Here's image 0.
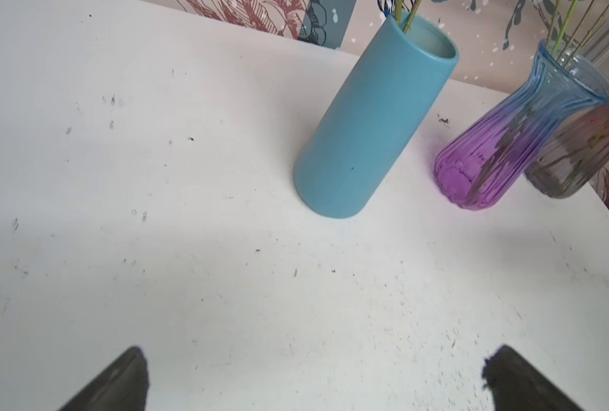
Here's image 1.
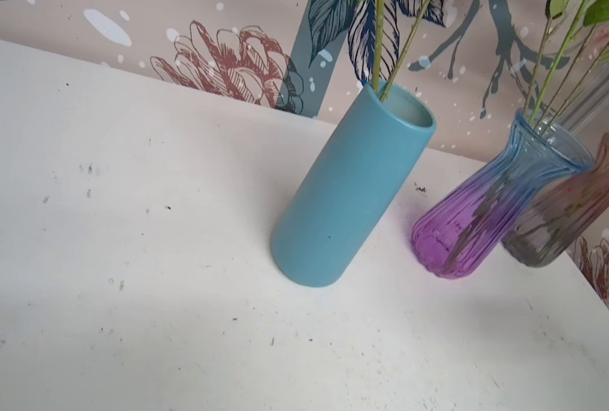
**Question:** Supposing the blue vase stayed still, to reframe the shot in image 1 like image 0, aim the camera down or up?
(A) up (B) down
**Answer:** (B) down

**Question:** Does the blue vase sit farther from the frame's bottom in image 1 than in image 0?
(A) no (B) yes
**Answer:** (A) no

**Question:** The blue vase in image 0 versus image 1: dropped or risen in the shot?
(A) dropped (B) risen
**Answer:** (B) risen

